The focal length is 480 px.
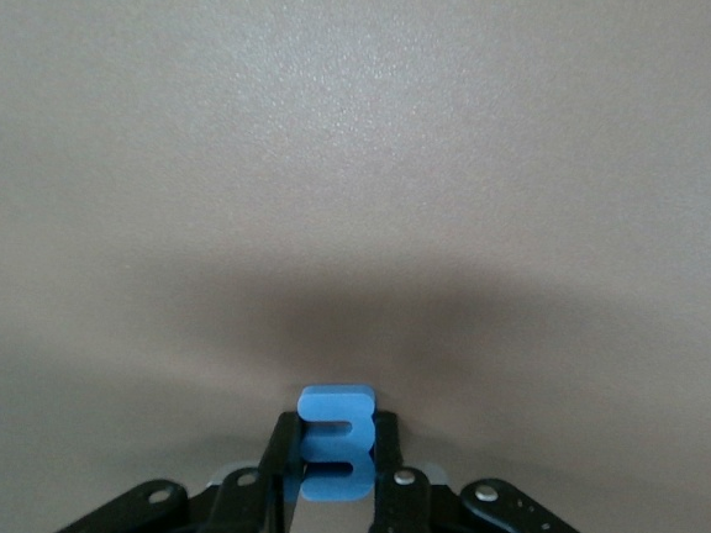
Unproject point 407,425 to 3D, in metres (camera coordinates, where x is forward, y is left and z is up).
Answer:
(0.154, -0.017, -0.051)

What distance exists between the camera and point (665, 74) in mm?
136

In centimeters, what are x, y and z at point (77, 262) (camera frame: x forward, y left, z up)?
(14.9, 8.6, 0.1)

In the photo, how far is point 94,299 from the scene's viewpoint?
0.151 metres

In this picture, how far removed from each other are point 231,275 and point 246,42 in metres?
0.069

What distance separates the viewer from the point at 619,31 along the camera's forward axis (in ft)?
0.443

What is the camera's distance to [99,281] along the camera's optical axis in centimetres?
15.0

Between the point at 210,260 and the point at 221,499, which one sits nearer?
the point at 221,499

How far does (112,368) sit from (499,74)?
149 millimetres

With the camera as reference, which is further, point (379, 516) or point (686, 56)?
point (686, 56)

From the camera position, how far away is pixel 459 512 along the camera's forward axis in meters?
0.111

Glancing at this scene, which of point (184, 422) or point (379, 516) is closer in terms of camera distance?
point (379, 516)

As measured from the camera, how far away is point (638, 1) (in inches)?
5.27

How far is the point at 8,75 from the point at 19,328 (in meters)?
0.077

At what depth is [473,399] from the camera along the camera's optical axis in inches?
5.99

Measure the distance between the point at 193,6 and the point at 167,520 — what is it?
0.444 ft

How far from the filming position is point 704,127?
0.138 m

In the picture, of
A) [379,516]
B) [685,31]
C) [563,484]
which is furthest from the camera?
[563,484]

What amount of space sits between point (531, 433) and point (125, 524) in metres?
0.117

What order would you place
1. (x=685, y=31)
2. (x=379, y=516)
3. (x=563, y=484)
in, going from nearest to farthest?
(x=379, y=516), (x=685, y=31), (x=563, y=484)

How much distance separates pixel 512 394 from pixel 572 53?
0.344 feet

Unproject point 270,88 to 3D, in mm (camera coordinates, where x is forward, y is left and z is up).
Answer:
(140, 25, 53)

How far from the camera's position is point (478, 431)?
15.3 cm
